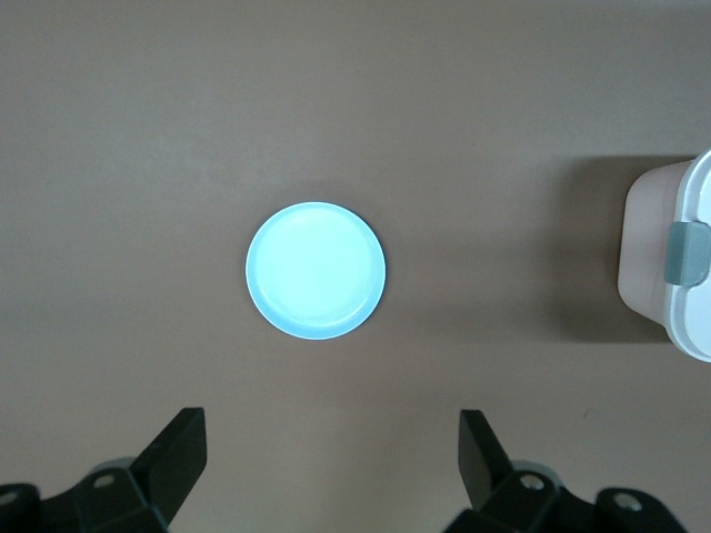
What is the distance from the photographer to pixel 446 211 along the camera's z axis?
581 millimetres

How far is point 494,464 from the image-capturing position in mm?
116

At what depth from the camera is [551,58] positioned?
54.9cm

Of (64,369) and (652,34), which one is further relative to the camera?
(64,369)

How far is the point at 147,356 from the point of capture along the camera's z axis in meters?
0.613

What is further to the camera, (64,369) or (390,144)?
(64,369)

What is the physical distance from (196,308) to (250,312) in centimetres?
7.7

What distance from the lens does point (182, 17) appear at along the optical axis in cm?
54.0

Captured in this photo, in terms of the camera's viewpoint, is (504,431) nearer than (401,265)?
No

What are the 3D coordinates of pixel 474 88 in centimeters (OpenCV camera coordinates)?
(15.0, -23.7, 55.5)

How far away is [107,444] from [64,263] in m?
0.274

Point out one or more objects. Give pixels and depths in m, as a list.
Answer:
- blue plate (317, 270): 0.591 m

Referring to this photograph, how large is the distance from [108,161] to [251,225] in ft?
0.680

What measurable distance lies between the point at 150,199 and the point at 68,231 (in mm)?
125

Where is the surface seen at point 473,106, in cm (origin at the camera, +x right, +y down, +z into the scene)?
(14.9, -21.5, 55.8)

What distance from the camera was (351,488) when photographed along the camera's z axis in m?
0.647

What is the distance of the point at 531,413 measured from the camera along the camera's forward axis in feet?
2.062

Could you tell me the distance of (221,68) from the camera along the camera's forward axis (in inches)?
21.66
